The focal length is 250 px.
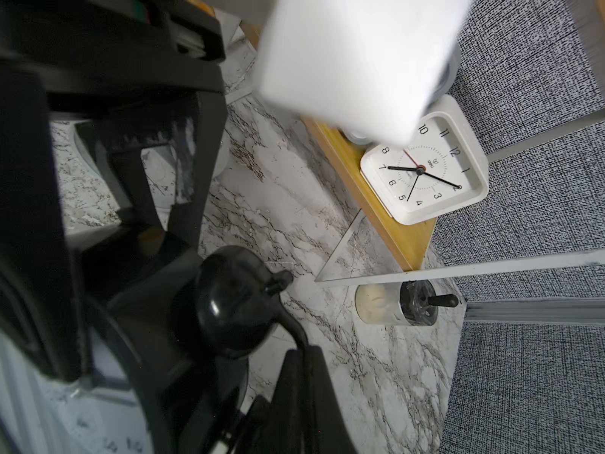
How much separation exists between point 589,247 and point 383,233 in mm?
544

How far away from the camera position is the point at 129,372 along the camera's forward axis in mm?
73

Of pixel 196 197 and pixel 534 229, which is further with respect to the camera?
pixel 534 229

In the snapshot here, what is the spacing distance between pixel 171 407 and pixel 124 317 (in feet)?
0.094

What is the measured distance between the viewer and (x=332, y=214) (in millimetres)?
458

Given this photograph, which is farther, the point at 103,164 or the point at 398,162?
the point at 398,162

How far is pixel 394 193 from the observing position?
0.259 m

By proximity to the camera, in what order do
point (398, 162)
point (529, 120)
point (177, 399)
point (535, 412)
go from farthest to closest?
1. point (535, 412)
2. point (529, 120)
3. point (398, 162)
4. point (177, 399)

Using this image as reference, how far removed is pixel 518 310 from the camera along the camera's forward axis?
0.638 meters

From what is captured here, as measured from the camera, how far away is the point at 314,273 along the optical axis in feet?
1.317

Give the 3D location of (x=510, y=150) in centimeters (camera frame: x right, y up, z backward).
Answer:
(41.1, 14.2, -49.6)

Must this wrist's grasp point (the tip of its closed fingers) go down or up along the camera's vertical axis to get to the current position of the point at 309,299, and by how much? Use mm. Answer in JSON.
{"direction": "down", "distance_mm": 52}

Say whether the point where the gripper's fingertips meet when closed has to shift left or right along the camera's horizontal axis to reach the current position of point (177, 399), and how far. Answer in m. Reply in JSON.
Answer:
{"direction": "left", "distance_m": 0.039}

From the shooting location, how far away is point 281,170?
40.8 cm

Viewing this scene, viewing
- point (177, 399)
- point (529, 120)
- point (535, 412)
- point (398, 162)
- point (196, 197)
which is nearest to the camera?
point (177, 399)

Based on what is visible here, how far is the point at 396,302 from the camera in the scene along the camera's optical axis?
375 mm

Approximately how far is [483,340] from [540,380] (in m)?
0.132

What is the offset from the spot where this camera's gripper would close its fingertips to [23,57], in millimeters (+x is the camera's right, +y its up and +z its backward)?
(-58, 80, 46)

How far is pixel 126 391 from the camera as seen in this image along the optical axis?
7.4 cm

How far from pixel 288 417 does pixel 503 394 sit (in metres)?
0.725

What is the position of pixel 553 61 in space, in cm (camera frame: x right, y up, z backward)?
(40.5, 24.8, -40.2)

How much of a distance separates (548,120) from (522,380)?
503mm

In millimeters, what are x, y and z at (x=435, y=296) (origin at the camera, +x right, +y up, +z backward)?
(187, -91, -360)

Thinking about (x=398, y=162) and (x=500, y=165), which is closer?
(x=398, y=162)

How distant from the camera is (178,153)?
98 mm

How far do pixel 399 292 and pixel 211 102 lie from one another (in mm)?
357

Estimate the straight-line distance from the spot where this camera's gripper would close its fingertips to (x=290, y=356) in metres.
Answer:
0.011
